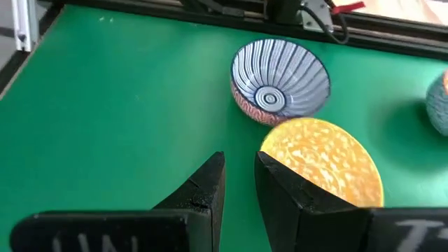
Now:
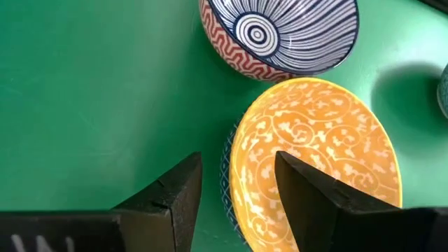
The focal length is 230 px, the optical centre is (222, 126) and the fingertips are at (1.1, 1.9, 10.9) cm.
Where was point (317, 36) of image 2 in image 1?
[309, 94]
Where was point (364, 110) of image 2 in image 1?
[342, 133]
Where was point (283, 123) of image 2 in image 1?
[296, 151]
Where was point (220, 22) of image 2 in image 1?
[243, 96]
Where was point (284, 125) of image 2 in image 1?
[296, 152]
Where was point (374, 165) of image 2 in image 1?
[361, 169]
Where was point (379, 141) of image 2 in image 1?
[359, 151]
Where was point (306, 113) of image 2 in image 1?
[308, 142]
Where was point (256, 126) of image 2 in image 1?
[277, 155]
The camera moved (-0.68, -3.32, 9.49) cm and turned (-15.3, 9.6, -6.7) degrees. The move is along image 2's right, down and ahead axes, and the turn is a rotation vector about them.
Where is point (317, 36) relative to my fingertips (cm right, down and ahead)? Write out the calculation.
In image 1: (309, 94)
Lens distortion: small
Without the rotation = (309, 94) rotated by (15.3, -9.6, 6.7) degrees = (278, 39)
Parallax in x = 278 − 317 = -39 px
Pixels from centre = 278 − 222 = 56 px
Depth = (focal length × move right − pixels from centre × move ahead) ÷ parallax = (230 × (-0.68) − 56 × 9.49) ÷ (-39) = (-156.4 − 531.44) ÷ (-39) = -687.84 ÷ (-39) = 17.6 cm
Right of the camera = (x − centre x) × depth ÷ focal length = (317 − 222) × 17.6 ÷ 230 = 7.3 cm
Down from the camera = (y − centre y) × depth ÷ focal length = (36 − 126) × 17.6 ÷ 230 = -6.9 cm
From the fingertips = (right, down, depth) − fingertips = (7.3, -6.9, 17.6) − (1.1, 1.9, 10.9) = (6.2, -8.8, 6.7) cm
Would the fingertips close on that exact spot? no
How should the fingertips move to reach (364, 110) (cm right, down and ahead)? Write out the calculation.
In image 1: (342, 133)
Lens distortion: small
Without the rotation = (342, 133) rotated by (15.3, -9.6, 6.7) degrees = (300, 84)
Parallax in x = 300 − 364 = -64 px
Pixels from centre = 300 − 222 = 78 px
Depth = (focal length × move right − pixels from centre × move ahead) ÷ parallax = (230 × (-0.68) − 78 × 9.49) ÷ (-64) = (-156.4 − 740.22) ÷ (-64) = -896.62 ÷ (-64) = 14.0 cm
Right of the camera = (x − centre x) × depth ÷ focal length = (364 − 222) × 14.0 ÷ 230 = 8.6 cm
Down from the camera = (y − centre y) × depth ÷ focal length = (110 − 126) × 14.0 ÷ 230 = -1.0 cm
From the fingertips = (right, down, depth) − fingertips = (8.6, -1.0, 14.0) − (1.1, 1.9, 10.9) = (7.5, -2.9, 3.1) cm
Would the fingertips close on that exact spot? no
